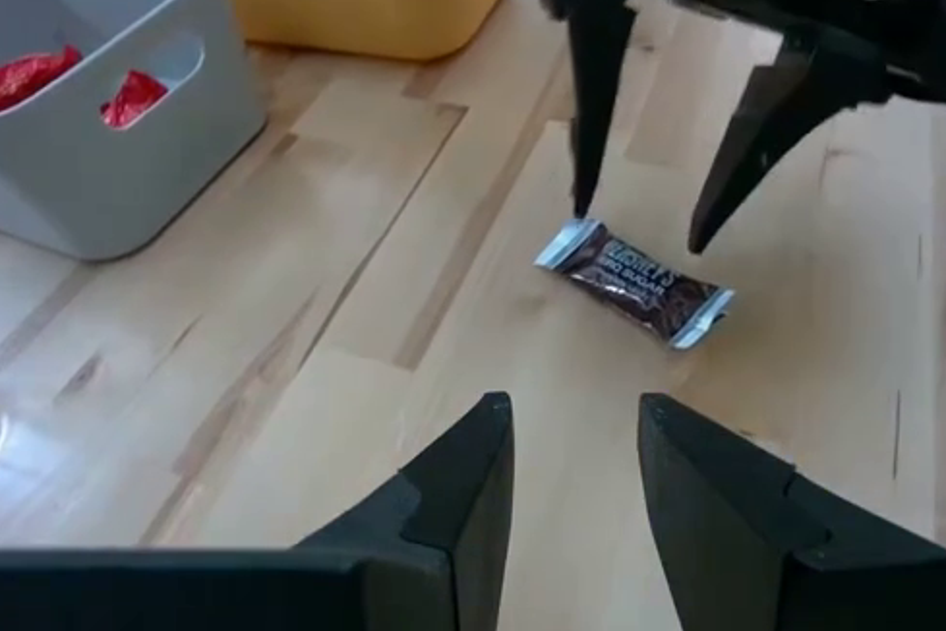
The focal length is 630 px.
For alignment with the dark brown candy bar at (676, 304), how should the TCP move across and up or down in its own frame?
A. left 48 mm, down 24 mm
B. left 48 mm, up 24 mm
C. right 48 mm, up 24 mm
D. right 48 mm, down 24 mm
D
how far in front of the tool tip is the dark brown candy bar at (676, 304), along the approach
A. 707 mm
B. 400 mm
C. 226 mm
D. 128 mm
D
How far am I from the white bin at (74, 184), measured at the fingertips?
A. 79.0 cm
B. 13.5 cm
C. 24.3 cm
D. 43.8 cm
C
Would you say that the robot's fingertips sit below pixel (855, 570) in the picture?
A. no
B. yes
A
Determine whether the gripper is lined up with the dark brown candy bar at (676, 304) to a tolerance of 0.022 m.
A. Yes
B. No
B
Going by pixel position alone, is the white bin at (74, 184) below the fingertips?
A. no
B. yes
A
